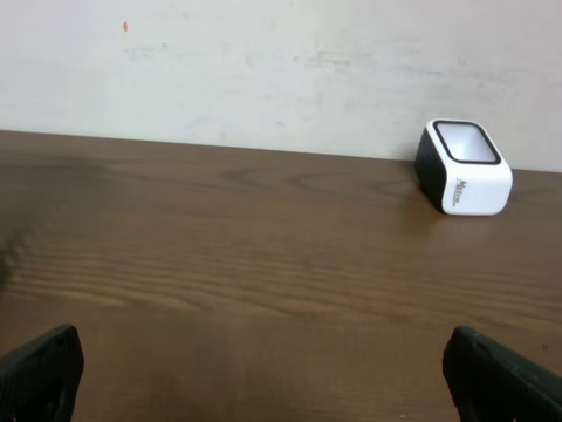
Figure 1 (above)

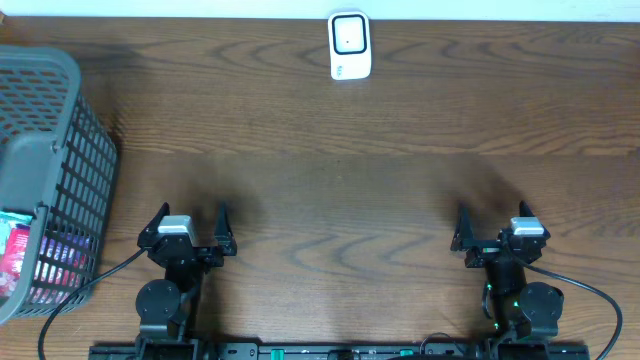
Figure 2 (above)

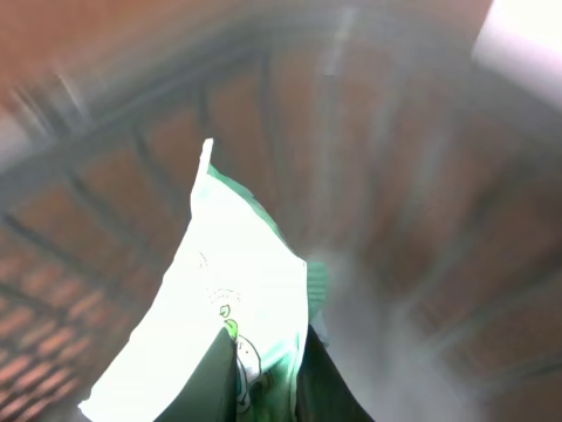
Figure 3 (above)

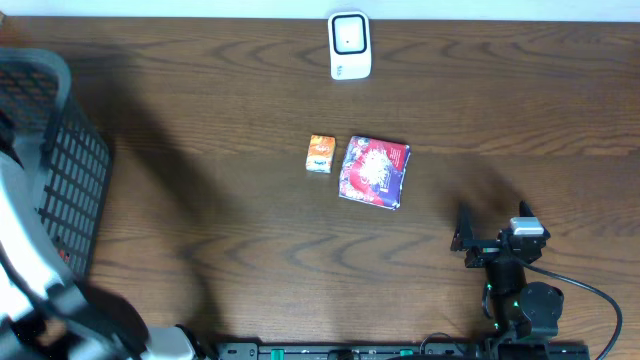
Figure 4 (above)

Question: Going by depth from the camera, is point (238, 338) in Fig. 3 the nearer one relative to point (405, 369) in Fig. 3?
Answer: Yes

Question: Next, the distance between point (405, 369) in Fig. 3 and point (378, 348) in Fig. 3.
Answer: 2.6 cm

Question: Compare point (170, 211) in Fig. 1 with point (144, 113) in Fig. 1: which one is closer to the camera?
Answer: Point (170, 211) in Fig. 1

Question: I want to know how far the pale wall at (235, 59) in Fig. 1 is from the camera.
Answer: 55.0 cm

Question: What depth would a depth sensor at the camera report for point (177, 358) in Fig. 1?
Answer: 27.8 cm

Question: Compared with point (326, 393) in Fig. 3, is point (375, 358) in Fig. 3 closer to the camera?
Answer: No

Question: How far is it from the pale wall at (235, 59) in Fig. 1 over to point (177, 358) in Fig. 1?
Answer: 42.8 cm

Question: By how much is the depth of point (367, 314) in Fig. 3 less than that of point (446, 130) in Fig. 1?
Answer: 17.0 cm

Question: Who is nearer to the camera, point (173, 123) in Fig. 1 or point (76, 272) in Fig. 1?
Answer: Point (76, 272) in Fig. 1

